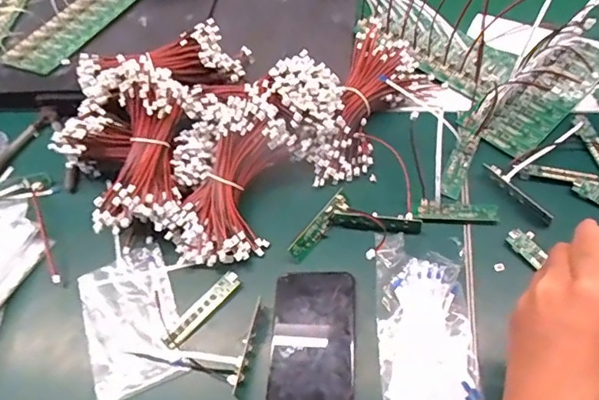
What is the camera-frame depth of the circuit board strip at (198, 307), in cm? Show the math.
Opposite edges: (236, 274), (166, 345)
Actual size parallel to the image plane ~ 9.1 cm
Size in pixels = sqrt((236 - 166)**2 + (345 - 274)**2) = 100 px
Focal length ~ 500 px
Depth = focal length * actual size / size in pixels = 500 * 9.1 / 100 = 45.5 cm
